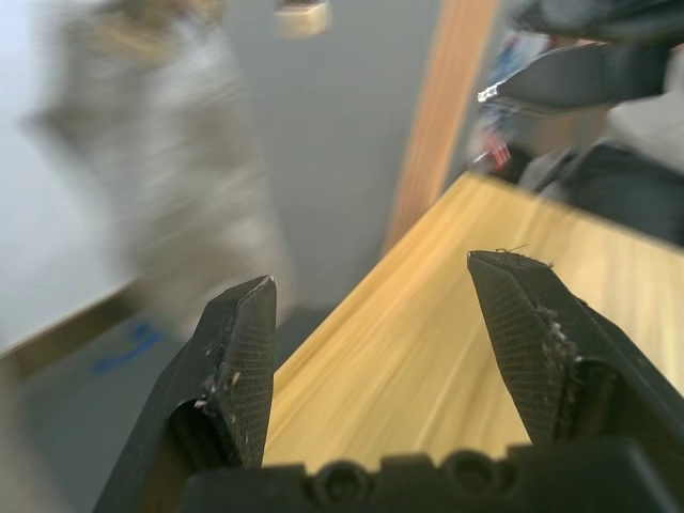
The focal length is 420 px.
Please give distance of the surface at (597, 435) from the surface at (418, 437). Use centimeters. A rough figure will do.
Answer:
22 cm
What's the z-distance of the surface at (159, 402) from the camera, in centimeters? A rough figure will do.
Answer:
6 cm
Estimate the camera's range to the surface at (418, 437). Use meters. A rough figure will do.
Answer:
0.27 m
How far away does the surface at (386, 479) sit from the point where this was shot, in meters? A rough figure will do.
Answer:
0.06 m
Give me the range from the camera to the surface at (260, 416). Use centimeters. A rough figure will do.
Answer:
8 cm
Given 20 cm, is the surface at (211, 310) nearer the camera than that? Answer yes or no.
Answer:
Yes
